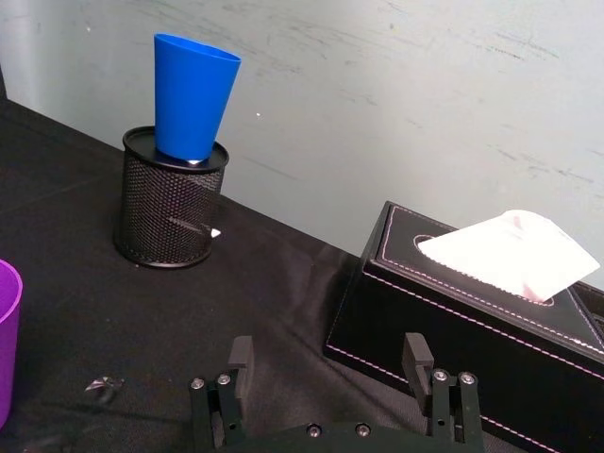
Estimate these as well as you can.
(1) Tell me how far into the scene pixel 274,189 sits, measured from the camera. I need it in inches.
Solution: 29.3
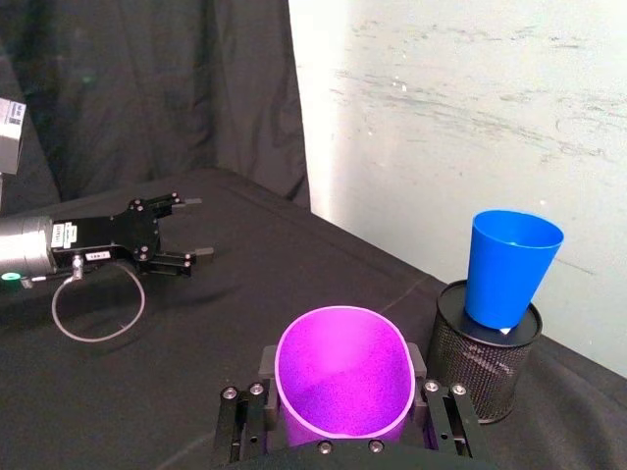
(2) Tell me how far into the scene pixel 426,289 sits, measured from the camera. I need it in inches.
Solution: 20.0
